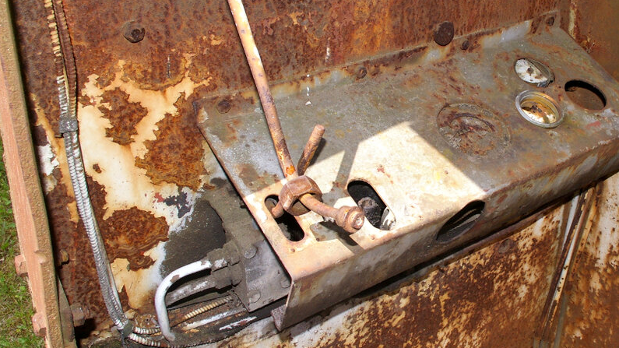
1. How far is the white electrical cable from me, looking through this camera?
(A) 112.9 cm
(B) 63.3 cm
A
2. The flexible metal conduit at (x=66, y=75) to the rusty metal cab at (x=416, y=142), how far?
(A) 25.1 cm
(B) 44.7 cm
B
3. Estimate the distance that separates the rusty linkage rod at (x=258, y=71) and the white electrical cable at (x=167, y=286).
(A) 32.2 cm
(B) 22.0 cm
A
4. Measure how far the surface at (x=539, y=312) and the surface at (x=322, y=30) are from each other.
(A) 83.5 cm
(B) 129.9 cm
A
5. Distance of the surface at (x=470, y=89) relative to the surface at (x=473, y=146)?
(A) 25.5 cm
(B) 7.0 cm
(C) 13.4 cm
C
6. From where this photo was taken, how far away is the flexible metal conduit at (x=66, y=75)?
(A) 56.6 cm
(B) 101.4 cm
B
